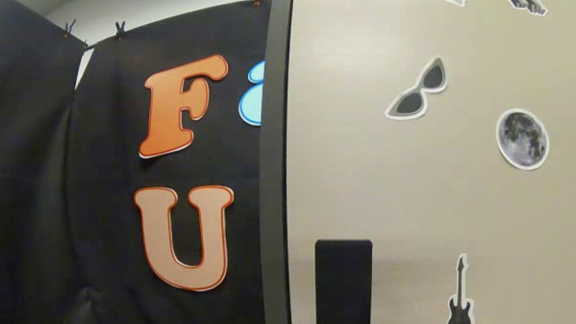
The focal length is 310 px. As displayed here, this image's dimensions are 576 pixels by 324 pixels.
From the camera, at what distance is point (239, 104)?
780 mm

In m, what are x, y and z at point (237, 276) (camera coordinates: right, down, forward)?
(-0.126, 0.304, 0.695)

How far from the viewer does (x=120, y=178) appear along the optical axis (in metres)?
0.819

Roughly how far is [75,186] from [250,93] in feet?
2.033

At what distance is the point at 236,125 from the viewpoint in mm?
769

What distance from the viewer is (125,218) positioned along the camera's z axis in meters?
0.794

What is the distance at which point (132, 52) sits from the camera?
91.6 centimetres

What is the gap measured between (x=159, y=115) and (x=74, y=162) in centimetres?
34.2

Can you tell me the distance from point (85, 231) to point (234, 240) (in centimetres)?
49.5

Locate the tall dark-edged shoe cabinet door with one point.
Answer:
(473,183)

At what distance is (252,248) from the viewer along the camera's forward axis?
2.287 ft

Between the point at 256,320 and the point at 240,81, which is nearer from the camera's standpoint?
the point at 256,320

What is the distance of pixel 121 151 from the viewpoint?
0.835 meters

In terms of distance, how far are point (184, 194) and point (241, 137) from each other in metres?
0.217

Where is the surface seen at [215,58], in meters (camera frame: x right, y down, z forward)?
(-0.208, -0.338, 0.830)

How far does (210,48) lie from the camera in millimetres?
845
